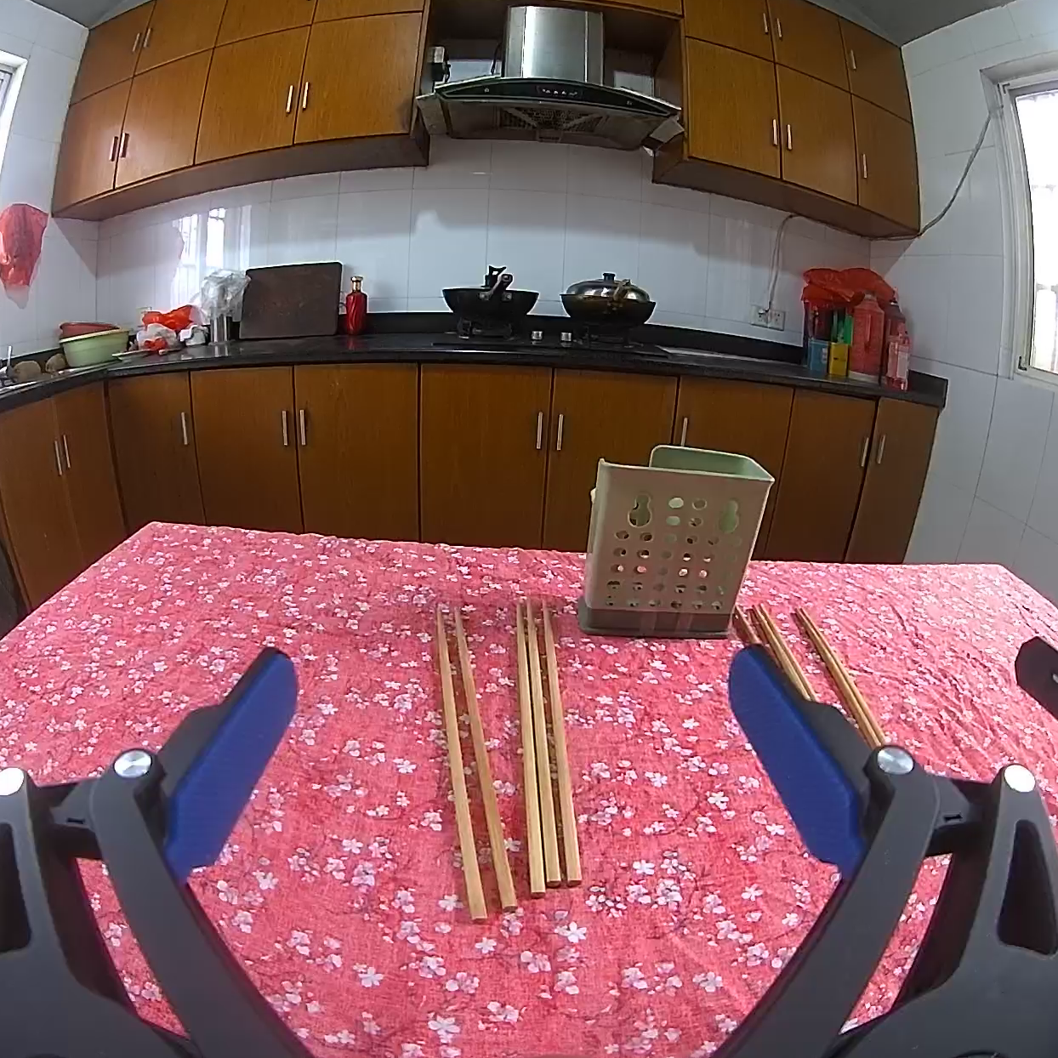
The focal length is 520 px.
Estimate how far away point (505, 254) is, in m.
1.802
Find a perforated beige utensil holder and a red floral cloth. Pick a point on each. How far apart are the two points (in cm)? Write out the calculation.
Perforated beige utensil holder: pixel (675, 526), depth ~ 36.6 cm
Red floral cloth: pixel (335, 891), depth ~ 18.1 cm
Gap across the image ~ 25.6 cm
Depth gap = 36.6 - 18.1 = 18.5 cm
Distance = sqrt(gap across the image**2 + depth gap**2) = sqrt(25.6**2 + 18.5**2) = 31.6 cm
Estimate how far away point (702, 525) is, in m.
0.365
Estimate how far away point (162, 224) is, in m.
1.648
